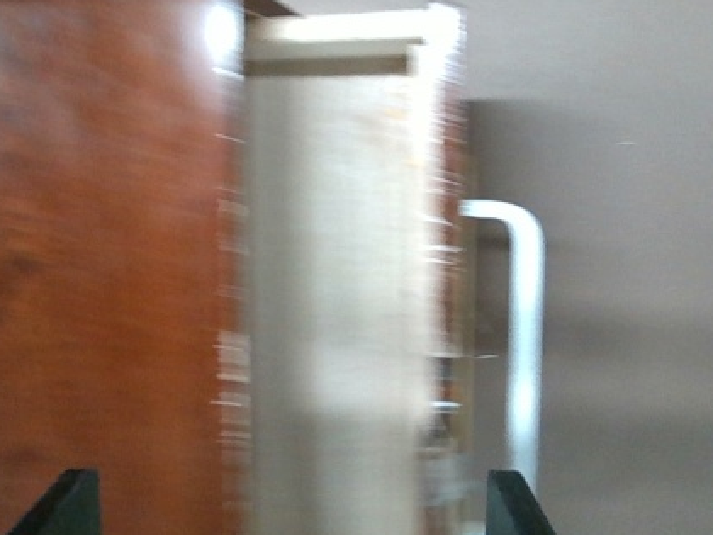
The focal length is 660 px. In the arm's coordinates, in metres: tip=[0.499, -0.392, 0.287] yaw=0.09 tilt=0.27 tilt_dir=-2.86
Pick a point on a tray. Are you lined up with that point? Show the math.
Tray: at (340, 333)
Going straight down, the gripper lands at: (394, 330)
Offset right in the image: about -0.025 m
Offset up in the image: about -0.003 m
Image right, in the arm's axes = (cos(yaw), sin(yaw)) = (cos(0.09), sin(0.09)) = (0.996, 0.090)
Image up, in the arm's axes = (-sin(yaw), cos(yaw)) = (-0.090, 0.996)
Move = offset right * image right + offset up * image up = -0.025 * (0.996, 0.090) + (-0.003) * (-0.090, 0.996) = (-0.025, -0.005) m
Goal = tip + move = (0.499, -0.392) + (-0.025, -0.005) = (0.474, -0.397) m
Length of the move = sqrt((-0.025)^2 + (-0.005)^2) = 0.025 m
Lined up (within 0.02 m)? 0.025 >= 0.02, so no
